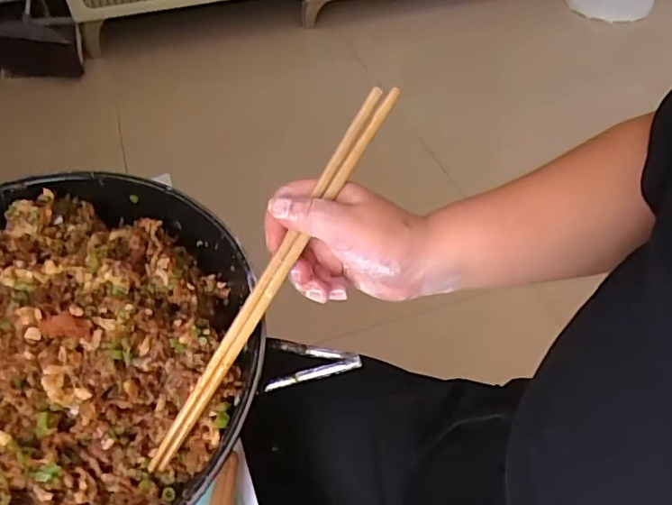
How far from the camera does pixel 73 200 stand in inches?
17.61

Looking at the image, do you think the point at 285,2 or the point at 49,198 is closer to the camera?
the point at 49,198

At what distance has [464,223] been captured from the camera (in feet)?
1.14

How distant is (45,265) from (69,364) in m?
0.09

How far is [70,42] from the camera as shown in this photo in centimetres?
182.2

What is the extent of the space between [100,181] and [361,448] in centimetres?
30.1

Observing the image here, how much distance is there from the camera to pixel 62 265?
1.297 feet

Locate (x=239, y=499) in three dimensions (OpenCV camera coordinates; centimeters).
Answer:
(-6.5, 16.6, 37.3)

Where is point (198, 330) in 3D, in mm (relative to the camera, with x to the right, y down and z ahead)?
(-94, 53, 377)

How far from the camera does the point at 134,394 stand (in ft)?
1.14

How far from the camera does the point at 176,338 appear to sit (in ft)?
1.21

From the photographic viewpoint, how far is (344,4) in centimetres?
206.2

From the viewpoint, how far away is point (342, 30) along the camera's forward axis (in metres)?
2.11

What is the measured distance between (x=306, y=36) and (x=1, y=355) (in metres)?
2.03

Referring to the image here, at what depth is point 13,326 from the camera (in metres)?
0.36

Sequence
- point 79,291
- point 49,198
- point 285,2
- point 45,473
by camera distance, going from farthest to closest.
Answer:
point 285,2 → point 49,198 → point 79,291 → point 45,473

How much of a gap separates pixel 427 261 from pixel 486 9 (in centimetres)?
212.6

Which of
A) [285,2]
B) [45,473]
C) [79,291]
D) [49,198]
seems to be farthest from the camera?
[285,2]

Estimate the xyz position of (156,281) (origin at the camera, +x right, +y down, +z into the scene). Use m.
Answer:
(-0.127, 0.021, 0.391)

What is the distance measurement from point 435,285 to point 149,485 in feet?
0.71

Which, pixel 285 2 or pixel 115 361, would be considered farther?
pixel 285 2

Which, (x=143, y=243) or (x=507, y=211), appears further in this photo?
(x=143, y=243)

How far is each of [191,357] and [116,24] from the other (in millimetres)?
1830
